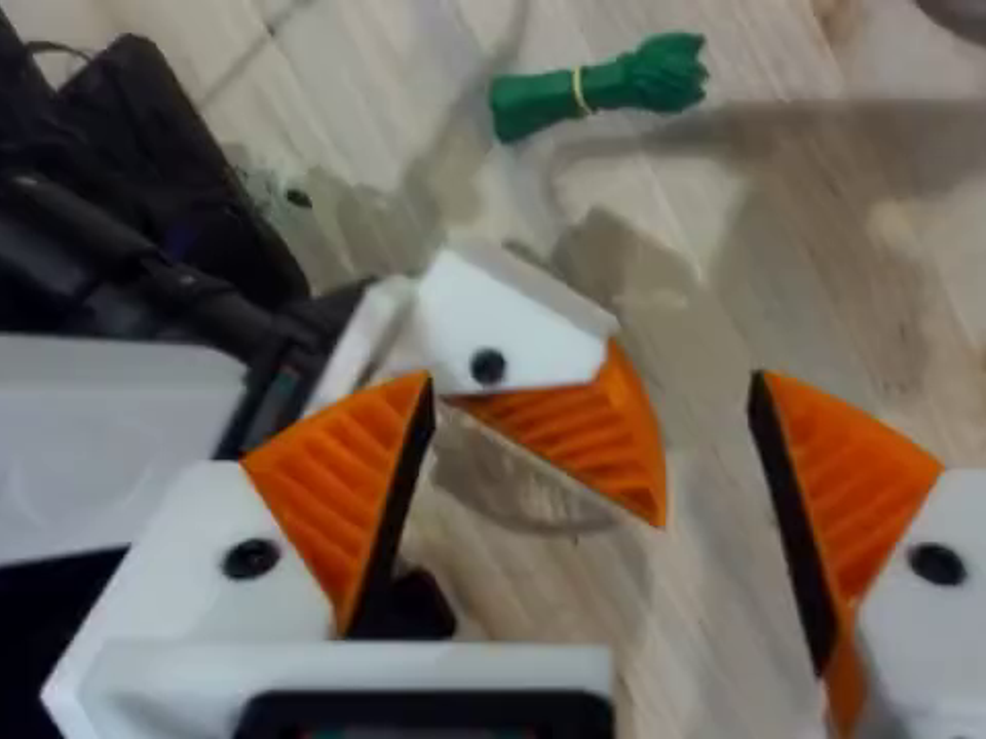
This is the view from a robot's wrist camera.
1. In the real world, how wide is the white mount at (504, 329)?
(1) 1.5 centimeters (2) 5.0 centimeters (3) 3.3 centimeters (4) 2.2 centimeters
2
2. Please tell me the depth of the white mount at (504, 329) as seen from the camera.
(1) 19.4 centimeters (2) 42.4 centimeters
1
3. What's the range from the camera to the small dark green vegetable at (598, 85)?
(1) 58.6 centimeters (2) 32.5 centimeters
2
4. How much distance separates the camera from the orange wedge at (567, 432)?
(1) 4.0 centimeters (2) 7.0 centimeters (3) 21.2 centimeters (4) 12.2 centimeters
3
